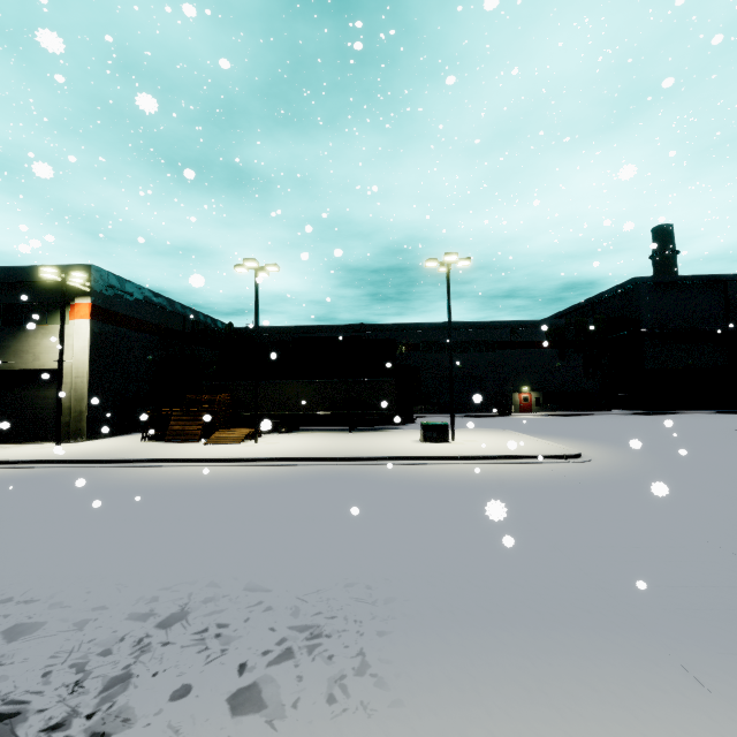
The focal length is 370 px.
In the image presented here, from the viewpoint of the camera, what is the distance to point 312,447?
18.2m

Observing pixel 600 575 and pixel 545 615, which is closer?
pixel 545 615

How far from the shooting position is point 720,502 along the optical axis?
931cm

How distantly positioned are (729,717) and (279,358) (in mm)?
35090

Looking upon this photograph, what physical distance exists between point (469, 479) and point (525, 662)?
8.42 meters

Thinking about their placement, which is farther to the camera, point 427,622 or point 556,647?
point 427,622

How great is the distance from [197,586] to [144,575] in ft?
3.70

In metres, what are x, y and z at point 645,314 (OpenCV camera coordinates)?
(32.34, -6.25, 43.03)

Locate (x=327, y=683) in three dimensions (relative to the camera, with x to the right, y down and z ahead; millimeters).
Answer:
(-409, 3152, 3688)

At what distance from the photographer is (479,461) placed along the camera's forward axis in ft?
49.1

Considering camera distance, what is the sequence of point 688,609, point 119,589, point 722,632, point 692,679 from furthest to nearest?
1. point 119,589
2. point 688,609
3. point 722,632
4. point 692,679

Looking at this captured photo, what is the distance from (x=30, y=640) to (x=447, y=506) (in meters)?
7.85

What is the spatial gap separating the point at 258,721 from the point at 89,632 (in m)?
2.79

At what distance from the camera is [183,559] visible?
6578 millimetres

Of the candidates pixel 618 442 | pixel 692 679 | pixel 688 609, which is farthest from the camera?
pixel 618 442

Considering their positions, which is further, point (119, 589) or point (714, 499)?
point (714, 499)

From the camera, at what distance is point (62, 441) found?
883 inches

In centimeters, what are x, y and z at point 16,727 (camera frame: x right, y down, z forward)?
(-312, 318, 327)

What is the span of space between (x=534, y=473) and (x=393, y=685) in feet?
35.3

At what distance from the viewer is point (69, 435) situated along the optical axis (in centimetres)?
2244

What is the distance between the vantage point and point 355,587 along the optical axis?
5508mm

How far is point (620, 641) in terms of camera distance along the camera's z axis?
4.22 m

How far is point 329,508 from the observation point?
9359 mm
